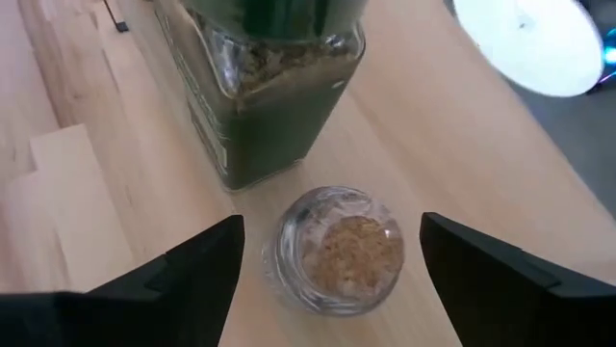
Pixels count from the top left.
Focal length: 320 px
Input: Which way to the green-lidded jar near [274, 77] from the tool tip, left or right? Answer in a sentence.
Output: It's left for the green-lidded jar near [274, 77].
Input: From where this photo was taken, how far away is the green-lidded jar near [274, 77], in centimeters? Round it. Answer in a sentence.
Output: It's 7 cm away.
